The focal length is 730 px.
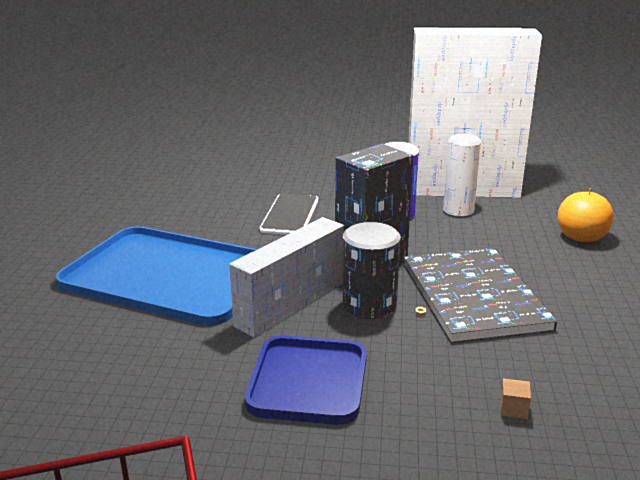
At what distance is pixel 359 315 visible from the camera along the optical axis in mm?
953

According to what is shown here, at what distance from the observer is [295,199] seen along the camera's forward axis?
50.71 inches

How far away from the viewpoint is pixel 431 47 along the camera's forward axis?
1199 mm

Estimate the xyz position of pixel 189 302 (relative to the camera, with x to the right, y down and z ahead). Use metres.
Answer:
(-0.178, 0.085, 0.990)

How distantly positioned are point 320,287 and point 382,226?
0.124 m

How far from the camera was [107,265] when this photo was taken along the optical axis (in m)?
1.085

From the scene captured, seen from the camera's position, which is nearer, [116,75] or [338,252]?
[338,252]

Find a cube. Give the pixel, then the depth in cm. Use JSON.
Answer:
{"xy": [515, 398], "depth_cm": 77.2}

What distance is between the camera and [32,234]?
1187mm

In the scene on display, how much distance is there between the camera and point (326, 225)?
0.994 m

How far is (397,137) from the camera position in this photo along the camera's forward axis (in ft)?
5.287

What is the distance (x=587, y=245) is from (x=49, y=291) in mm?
814

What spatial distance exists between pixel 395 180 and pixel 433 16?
84.24 inches

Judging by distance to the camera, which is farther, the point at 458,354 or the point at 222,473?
the point at 458,354

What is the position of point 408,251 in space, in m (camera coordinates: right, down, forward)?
(0.138, 0.018, 1.127)

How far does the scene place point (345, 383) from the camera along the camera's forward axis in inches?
32.74

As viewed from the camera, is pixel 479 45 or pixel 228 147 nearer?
pixel 479 45

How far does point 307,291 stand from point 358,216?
13.0 centimetres
